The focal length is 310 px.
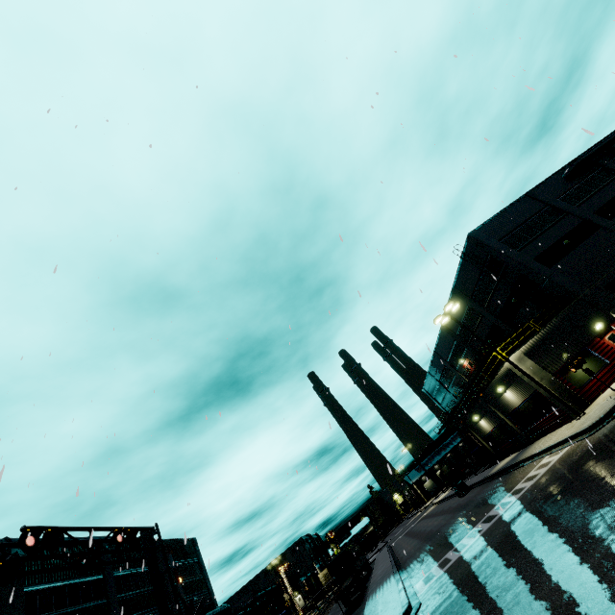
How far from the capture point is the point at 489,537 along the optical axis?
1294 centimetres

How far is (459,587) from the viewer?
34.8 ft

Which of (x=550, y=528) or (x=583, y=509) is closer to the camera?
(x=583, y=509)

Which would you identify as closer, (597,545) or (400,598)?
(597,545)

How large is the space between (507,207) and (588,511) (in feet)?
96.5

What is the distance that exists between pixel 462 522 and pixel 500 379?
34.8 feet

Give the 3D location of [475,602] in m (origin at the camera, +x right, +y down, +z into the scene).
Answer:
(4.72, 8.31, 8.65)

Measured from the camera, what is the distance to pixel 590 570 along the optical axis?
19.5 ft

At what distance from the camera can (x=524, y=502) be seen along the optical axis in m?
13.5

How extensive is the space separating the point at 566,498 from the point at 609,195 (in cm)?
3170

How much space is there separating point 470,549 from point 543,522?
5.48 meters

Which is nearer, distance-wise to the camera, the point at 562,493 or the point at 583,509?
the point at 583,509

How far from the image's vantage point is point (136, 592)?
26750 mm

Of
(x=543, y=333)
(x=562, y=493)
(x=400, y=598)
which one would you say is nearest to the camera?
(x=562, y=493)

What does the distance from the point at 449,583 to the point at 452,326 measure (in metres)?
32.5

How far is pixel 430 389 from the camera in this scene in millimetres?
58656

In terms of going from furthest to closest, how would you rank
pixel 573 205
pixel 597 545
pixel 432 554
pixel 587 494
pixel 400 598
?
1. pixel 573 205
2. pixel 432 554
3. pixel 400 598
4. pixel 587 494
5. pixel 597 545

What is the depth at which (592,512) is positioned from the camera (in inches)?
310

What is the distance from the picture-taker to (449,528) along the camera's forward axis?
75.3 ft

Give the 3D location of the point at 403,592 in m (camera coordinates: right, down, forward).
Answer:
(4.61, 13.72, 14.81)

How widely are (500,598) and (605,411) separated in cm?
1154

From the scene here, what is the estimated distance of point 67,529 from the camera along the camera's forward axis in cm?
1152

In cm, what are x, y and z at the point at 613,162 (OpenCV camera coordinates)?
(3048, -1440, 3062)
